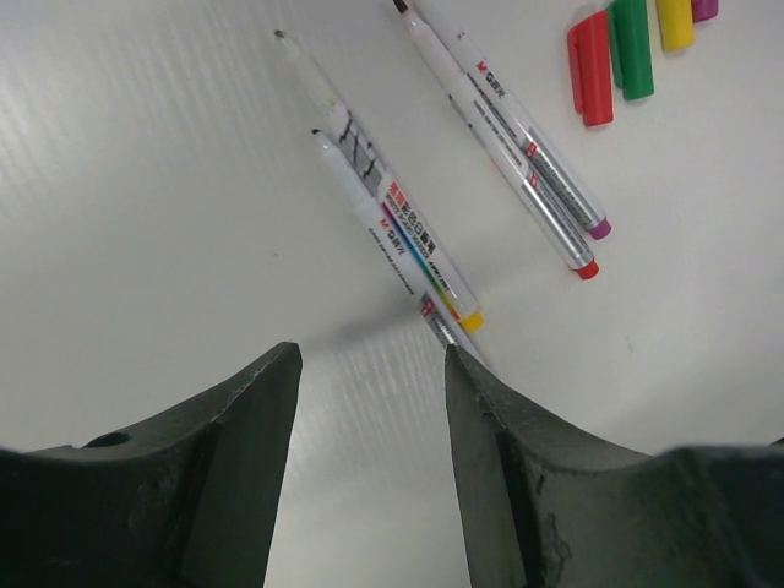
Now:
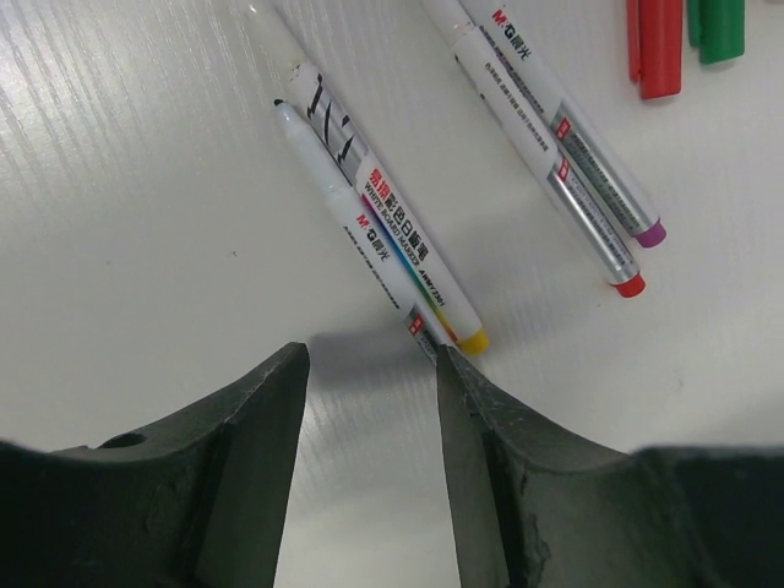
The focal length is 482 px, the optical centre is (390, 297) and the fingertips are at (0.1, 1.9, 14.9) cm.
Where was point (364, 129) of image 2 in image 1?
[381, 151]
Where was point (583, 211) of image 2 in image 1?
[550, 211]
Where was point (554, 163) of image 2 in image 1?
[526, 175]
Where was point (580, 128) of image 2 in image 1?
[543, 148]
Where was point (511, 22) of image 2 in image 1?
[490, 70]
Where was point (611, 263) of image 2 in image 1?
[572, 252]
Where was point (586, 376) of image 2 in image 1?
[559, 346]
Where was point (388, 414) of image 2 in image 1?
[396, 392]
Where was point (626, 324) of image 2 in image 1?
[586, 300]
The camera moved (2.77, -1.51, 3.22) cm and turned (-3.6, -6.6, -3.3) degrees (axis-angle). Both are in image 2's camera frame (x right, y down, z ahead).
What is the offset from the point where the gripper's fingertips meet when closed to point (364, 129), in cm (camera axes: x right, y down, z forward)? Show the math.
Match in image 1: (381, 151)
Lens distortion: small
Without the rotation = (381, 151) rotated by (3.6, 6.6, 3.3) degrees = (447, 118)
Disparity in x = 447 − 364 = 83 px
Pixels from centre = 447 − 390 = 57 px
Depth = (focal length × move right − pixels from centre × move ahead) / disparity = (482 × 2.77 − 57 × 3.22) / 83 = (1335.14 − 183.54) / 83 = 1151.6 / 83 = 13.9 cm
Right of the camera = (x − centre x) × depth / focal length = (364 − 390) × 13.9 / 482 = -0.7 cm
Down from the camera = (y − centre y) × depth / focal length = (129 − 297) × 13.9 / 482 = -4.8 cm
From the fingertips = (right, down, depth) − fingertips = (-0.7, -4.8, 13.9) − (0.1, 1.9, 14.9) = (-0.8, -6.7, -1.0) cm
If I closed now, would that point be between the fingertips? no
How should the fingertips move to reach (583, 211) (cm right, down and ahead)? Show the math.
Match in image 1: (550, 211)
Lens distortion: small
Without the rotation = (550, 211) rotated by (3.6, 6.6, 3.3) degrees = (623, 186)
Disparity in x = 623 − 583 = 40 px
Pixels from centre = 623 − 390 = 233 px
Depth = (focal length × move right − pixels from centre × move ahead) / disparity = (482 × 2.77 − 233 × 3.22) / 40 = (1335.14 − 750.26) / 40 = 584.88 / 40 = 14.6 cm
Right of the camera = (x − centre x) × depth / focal length = (583 − 390) × 14.6 / 482 = 5.8 cm
Down from the camera = (y − centre y) × depth / focal length = (211 − 297) × 14.6 / 482 = -2.6 cm
From the fingertips = (right, down, depth) − fingertips = (5.8, -2.6, 14.6) − (0.1, 1.9, 14.9) = (5.7, -4.5, -0.3) cm
If I closed now, would that point be between the fingertips? no
